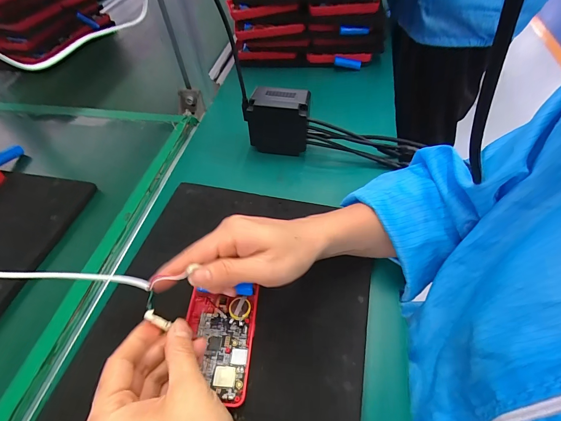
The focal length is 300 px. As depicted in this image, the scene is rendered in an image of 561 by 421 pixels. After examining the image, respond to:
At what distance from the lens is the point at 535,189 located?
0.695ft

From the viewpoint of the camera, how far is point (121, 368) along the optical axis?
0.573 ft

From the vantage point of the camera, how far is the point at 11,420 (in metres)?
0.242

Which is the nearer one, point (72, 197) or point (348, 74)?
point (72, 197)

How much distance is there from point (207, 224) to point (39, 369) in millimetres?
198

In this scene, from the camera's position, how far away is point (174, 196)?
378 mm

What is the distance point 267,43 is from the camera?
54.3 cm

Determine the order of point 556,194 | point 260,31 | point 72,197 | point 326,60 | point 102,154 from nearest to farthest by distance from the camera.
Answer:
1. point 556,194
2. point 72,197
3. point 102,154
4. point 260,31
5. point 326,60

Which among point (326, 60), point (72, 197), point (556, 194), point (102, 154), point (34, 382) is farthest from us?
point (326, 60)

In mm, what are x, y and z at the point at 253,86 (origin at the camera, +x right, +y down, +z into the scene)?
(-55, -256, 617)

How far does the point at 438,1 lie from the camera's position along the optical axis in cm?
54.5

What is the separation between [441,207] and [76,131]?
52.8cm

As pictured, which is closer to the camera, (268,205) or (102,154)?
(268,205)

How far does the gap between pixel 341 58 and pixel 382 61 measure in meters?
0.100

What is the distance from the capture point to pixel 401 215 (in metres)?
0.281

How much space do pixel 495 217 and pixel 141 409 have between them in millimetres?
272

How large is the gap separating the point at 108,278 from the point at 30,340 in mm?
134

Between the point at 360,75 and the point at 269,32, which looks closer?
the point at 269,32

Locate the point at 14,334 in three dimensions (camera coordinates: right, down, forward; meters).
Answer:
(-0.249, 0.116, 0.281)

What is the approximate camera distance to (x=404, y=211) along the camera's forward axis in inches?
11.11

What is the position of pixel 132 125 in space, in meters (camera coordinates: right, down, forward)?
(-0.226, -0.130, 0.461)

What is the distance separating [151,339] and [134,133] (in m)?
0.346

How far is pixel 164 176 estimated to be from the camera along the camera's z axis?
40.9 centimetres
